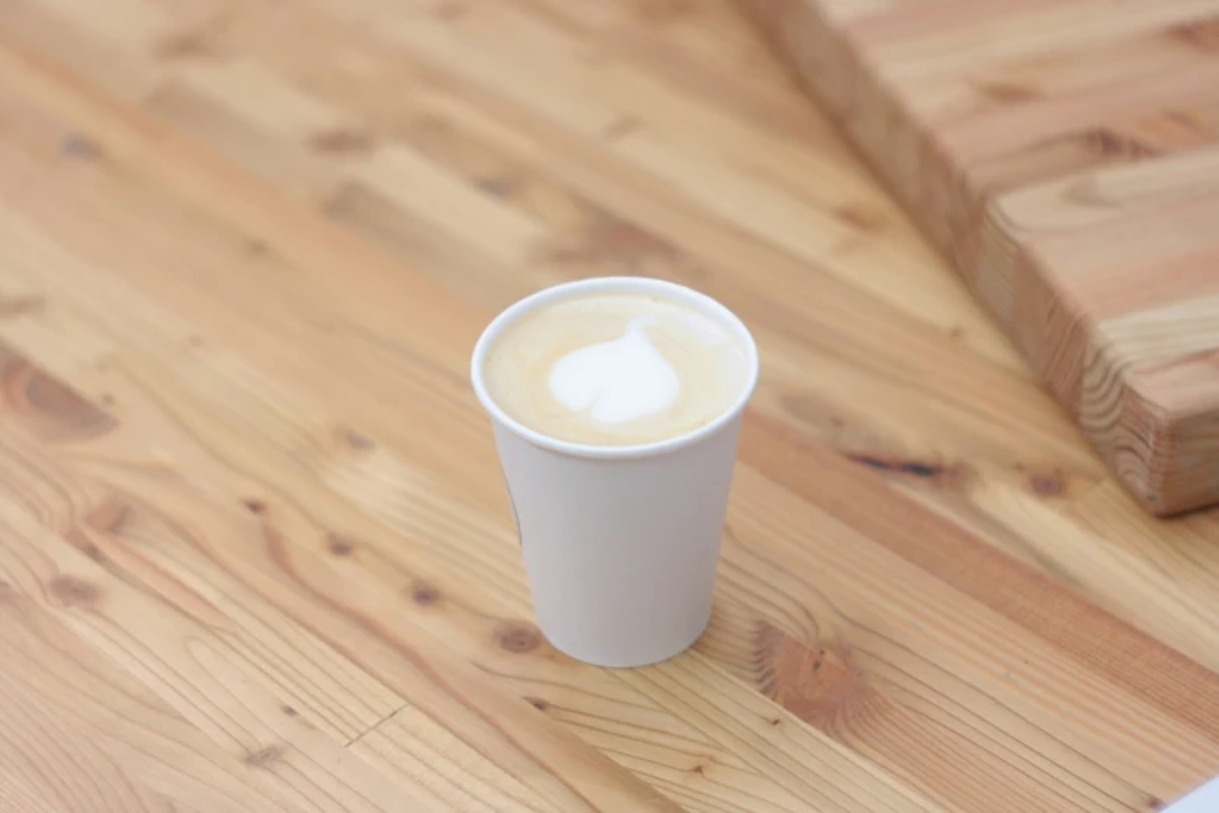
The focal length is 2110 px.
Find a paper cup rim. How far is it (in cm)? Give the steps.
Location: (614, 287)
Opposite edges: (470, 368), (757, 358)
Size in the image = sqrt((757 - 470)**2 + (368 - 358)**2) = 287 px
Real size ~ 8.1 cm
Depth = focal length * real size / size in the image = 2110 * 8.1 / 287 = 59.6 cm
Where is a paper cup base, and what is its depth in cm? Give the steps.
Location: (625, 656)
Opposite edges: (551, 645), (696, 642)
Size in the image = sqrt((696 - 551)**2 + (645 - 642)**2) = 145 px
Real size ~ 4.3 cm
Depth = focal length * real size / size in the image = 2110 * 4.3 / 145 = 62.6 cm
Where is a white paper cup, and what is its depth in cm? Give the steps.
Location: (620, 511)
Opposite edges: (611, 278), (626, 664)
Size in the image = sqrt((626 - 611)**2 + (664 - 278)**2) = 386 px
Real size ~ 10.8 cm
Depth = focal length * real size / size in the image = 2110 * 10.8 / 386 = 59.0 cm
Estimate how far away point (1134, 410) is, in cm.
65.6
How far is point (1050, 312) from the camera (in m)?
0.70
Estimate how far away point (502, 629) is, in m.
0.64
